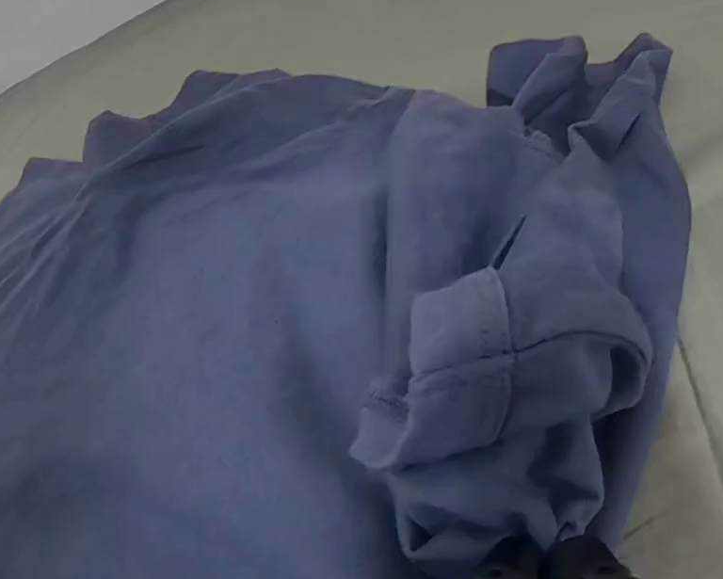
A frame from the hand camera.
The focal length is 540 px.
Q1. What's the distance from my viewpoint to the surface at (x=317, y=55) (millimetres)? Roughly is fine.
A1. 389 mm.

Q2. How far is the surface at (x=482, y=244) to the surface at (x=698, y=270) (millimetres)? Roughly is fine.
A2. 78 mm.

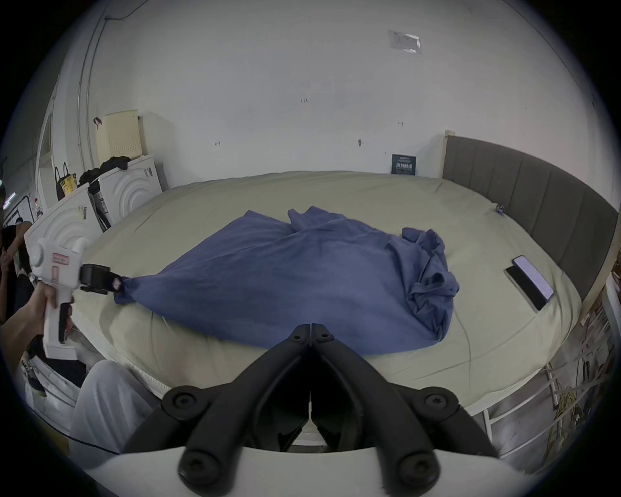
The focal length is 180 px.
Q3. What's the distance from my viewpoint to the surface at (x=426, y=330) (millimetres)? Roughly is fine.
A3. 193 mm.

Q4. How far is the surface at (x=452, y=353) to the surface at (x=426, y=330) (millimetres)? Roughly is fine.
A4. 60 mm.

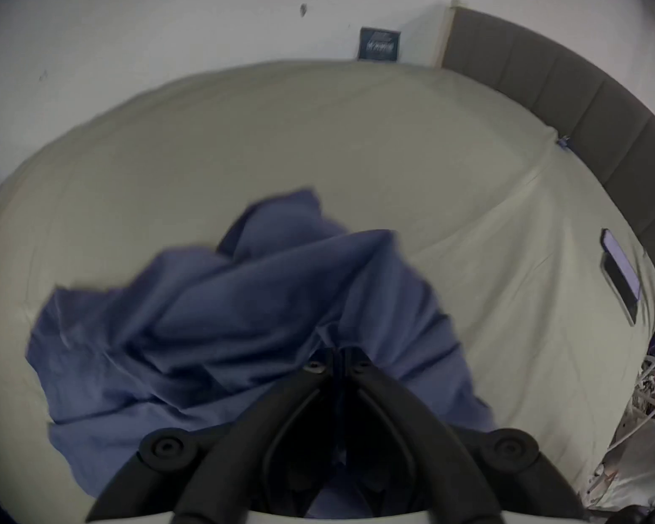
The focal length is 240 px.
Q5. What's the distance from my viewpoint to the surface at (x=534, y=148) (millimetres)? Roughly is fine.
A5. 305 mm.

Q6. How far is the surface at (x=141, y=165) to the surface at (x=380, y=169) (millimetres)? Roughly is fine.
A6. 282 mm.

